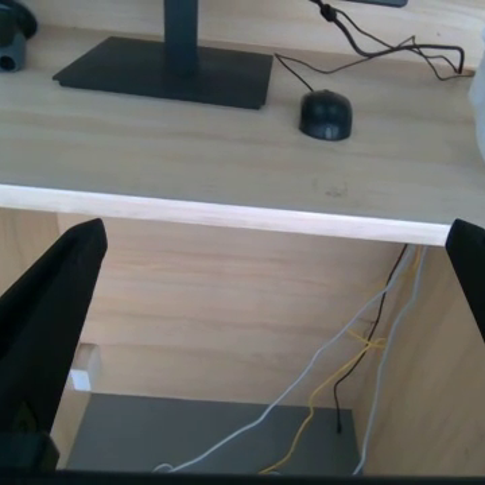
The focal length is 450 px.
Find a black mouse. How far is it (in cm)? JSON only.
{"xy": [326, 108], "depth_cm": 42.2}
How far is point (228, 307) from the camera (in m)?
0.993
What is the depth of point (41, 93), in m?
0.447
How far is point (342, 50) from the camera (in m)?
0.691
